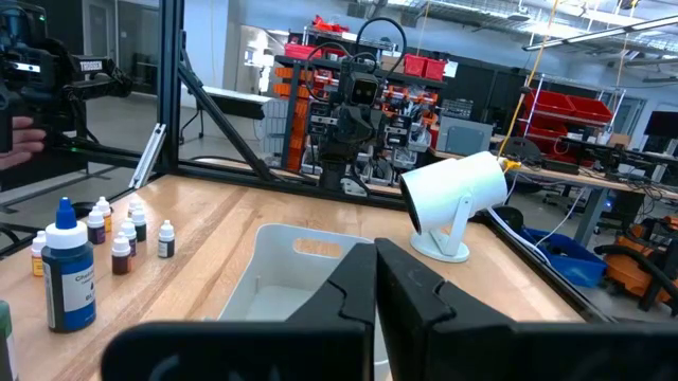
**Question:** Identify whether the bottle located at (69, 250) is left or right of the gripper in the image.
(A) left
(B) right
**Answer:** A

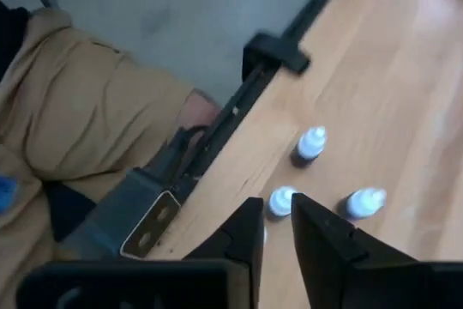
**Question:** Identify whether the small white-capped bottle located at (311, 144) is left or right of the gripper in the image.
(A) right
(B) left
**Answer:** A

